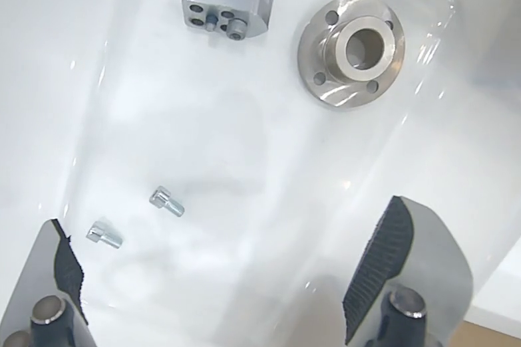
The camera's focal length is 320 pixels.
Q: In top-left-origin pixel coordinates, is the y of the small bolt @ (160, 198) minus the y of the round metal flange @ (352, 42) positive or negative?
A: positive
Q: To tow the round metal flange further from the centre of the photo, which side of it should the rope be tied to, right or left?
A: right
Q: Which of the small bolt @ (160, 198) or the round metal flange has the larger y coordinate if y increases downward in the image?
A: the small bolt
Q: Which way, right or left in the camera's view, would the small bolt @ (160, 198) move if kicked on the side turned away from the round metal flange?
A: right
